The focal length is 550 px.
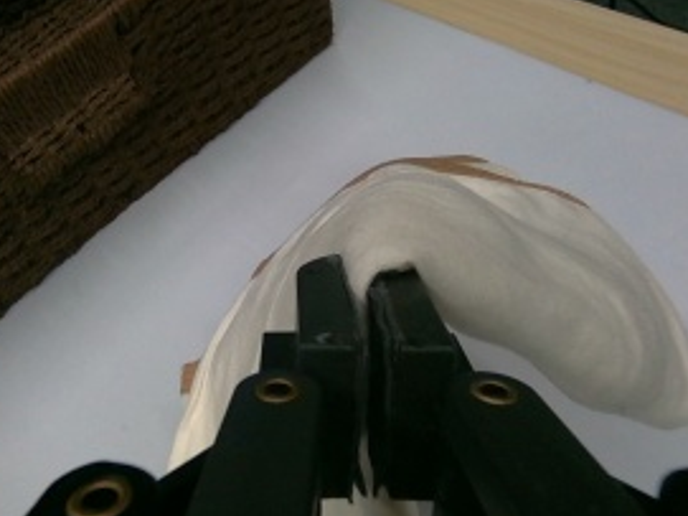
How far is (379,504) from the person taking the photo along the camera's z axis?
0.08 m

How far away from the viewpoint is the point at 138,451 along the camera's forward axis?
25.6 centimetres

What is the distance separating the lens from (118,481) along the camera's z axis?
0.182 ft

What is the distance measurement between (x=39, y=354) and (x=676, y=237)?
1.107 feet

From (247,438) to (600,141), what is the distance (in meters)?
0.32

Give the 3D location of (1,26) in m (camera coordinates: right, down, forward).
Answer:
(-0.294, -0.199, 0.447)

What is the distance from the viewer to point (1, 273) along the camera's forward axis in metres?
0.29

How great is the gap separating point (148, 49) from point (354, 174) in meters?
0.13

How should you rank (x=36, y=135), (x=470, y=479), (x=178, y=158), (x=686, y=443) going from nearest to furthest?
1. (x=470, y=479)
2. (x=686, y=443)
3. (x=36, y=135)
4. (x=178, y=158)

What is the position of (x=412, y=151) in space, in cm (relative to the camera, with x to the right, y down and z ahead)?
(4.0, -6.4, 33.6)

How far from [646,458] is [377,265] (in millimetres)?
192

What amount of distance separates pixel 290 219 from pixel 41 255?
0.14 metres

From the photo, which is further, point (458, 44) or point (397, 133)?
point (458, 44)

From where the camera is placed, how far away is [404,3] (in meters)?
0.45

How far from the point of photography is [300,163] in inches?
13.45

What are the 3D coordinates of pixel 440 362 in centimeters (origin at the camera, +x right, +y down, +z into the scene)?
(1.3, 1.4, 7.5)

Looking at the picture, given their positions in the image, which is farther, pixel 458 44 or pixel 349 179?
pixel 458 44

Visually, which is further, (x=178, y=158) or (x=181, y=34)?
(x=178, y=158)

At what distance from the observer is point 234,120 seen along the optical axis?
36.7 cm

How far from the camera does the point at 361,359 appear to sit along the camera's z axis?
0.08 metres

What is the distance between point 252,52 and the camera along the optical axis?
34.3cm

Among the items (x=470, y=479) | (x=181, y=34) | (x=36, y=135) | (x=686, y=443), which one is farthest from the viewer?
(x=181, y=34)

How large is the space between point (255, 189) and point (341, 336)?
10.50 inches
